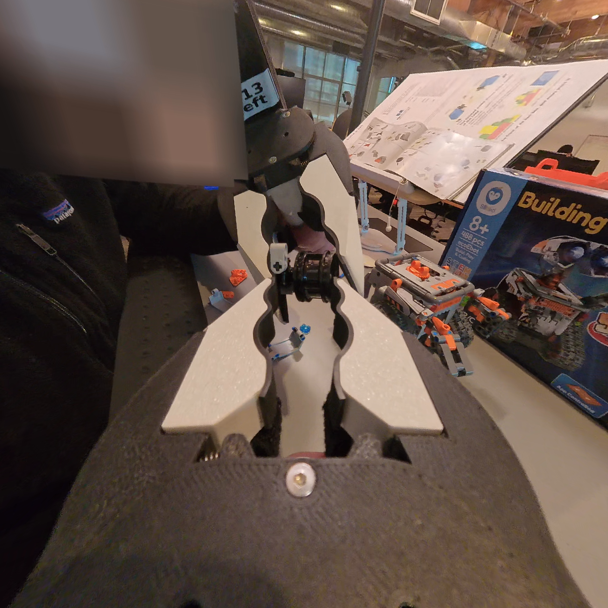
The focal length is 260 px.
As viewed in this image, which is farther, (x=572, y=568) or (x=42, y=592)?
(x=572, y=568)

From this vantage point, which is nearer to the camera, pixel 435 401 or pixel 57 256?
pixel 435 401

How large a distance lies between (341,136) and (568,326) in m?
3.437

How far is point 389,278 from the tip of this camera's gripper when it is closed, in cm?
18.8

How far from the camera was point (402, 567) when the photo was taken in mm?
40

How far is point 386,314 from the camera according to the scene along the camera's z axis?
302 mm

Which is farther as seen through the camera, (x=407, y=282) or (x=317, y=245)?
(x=407, y=282)

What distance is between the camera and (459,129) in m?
0.478

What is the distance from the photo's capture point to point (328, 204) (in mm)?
165

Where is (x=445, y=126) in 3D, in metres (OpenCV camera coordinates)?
(0.278, -0.349, 0.501)

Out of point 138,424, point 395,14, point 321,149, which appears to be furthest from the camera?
point 395,14

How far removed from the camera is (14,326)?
0.596ft

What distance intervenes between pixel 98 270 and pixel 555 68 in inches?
29.09

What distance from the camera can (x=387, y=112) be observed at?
0.642 metres

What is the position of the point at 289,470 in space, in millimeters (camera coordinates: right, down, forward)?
(-3, 33, 51)

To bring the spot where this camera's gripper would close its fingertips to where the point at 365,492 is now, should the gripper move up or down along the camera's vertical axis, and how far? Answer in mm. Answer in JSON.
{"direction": "down", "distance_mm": 50}

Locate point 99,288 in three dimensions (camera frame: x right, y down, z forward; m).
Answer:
(-0.217, -0.017, 0.271)

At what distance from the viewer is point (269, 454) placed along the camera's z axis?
234mm

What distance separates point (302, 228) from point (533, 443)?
33.6 cm

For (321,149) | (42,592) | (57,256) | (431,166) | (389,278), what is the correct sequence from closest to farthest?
(42,592) < (321,149) < (57,256) < (389,278) < (431,166)

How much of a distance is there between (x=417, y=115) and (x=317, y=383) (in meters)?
0.621

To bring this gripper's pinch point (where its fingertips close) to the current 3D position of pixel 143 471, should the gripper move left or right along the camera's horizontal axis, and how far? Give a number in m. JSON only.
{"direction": "left", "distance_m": 0.034}

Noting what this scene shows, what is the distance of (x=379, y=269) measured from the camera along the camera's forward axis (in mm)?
319

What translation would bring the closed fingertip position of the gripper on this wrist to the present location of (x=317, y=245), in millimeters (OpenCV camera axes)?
(12, -42, 93)

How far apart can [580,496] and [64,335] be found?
0.486 meters

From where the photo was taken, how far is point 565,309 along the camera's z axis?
31.2cm

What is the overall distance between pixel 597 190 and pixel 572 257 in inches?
3.06
